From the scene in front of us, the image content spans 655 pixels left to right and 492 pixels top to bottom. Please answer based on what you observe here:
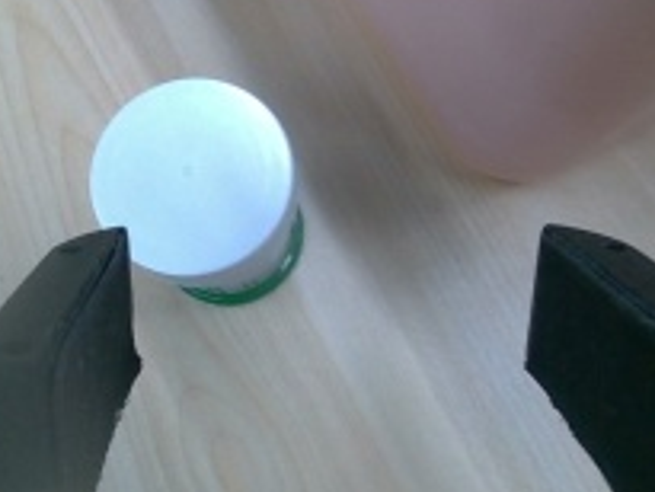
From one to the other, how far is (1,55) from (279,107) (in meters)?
0.09

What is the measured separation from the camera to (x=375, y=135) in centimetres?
19.3

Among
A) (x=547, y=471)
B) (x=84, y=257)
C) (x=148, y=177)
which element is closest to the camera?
(x=84, y=257)

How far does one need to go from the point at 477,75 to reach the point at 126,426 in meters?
0.12

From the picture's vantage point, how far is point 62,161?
0.19 metres

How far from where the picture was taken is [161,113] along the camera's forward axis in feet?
0.45

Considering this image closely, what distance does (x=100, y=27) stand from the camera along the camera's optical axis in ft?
0.66

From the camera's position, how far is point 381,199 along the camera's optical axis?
0.621 feet

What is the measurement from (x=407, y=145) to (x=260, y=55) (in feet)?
0.16

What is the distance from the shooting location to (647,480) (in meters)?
0.08

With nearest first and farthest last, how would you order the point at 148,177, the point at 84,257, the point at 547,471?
the point at 84,257 < the point at 148,177 < the point at 547,471

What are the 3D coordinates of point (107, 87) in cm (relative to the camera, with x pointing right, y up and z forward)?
(-6.5, 4.6, 19.7)

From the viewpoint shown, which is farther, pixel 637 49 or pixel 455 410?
pixel 455 410

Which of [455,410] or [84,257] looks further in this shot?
[455,410]

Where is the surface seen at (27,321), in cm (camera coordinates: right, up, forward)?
(-3.4, -0.8, 7.5)

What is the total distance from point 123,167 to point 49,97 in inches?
3.19

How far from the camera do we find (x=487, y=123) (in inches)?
6.32

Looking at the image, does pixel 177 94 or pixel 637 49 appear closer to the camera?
pixel 637 49

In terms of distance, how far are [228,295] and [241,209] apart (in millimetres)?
47

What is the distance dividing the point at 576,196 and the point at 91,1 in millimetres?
150

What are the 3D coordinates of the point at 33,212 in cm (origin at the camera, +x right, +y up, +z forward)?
(-8.3, 1.0, 19.0)

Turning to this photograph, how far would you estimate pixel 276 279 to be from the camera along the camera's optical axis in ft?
0.58

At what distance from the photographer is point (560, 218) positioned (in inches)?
7.39
